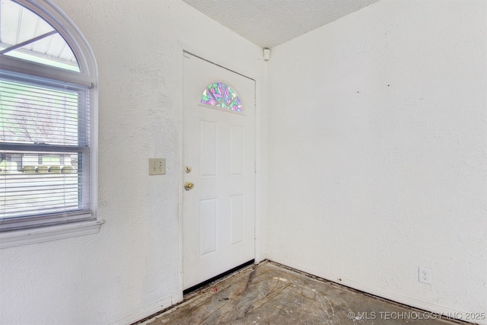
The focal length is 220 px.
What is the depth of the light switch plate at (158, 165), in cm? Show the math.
Endpoints: (156, 158), (156, 175)
Real span ≈ 12.9 cm
Apparent span = 175 - 158 = 17 px
Depth = focal length · real span / apparent span = 220 · 12.9 / 17 = 166.9 cm
